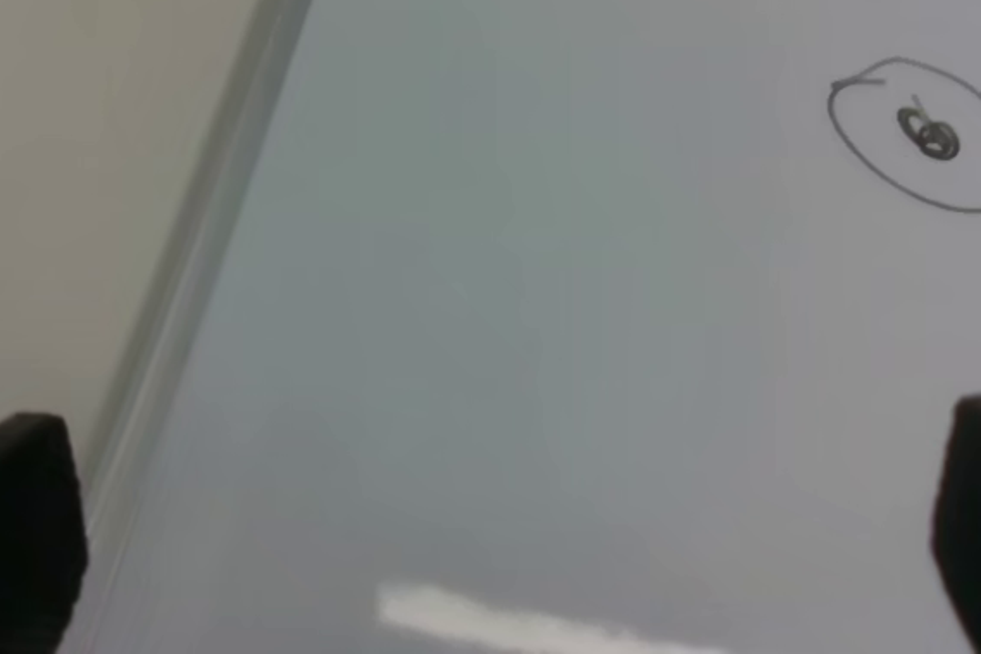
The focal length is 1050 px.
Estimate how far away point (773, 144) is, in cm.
43.2
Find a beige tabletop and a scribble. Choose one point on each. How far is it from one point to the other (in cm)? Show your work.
Beige tabletop: pixel (35, 83), depth ≈ 41.7 cm
Scribble: pixel (918, 135), depth ≈ 44.2 cm
Offset in the image plane ≈ 36.0 cm
Depth offset = 44.2 - 41.7 = 2.5 cm
Straight-line distance = √(offset in the image plane² + depth offset²) = √(36.0² + 2.5²) = 36.1 cm
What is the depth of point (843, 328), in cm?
39.1
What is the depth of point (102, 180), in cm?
39.7
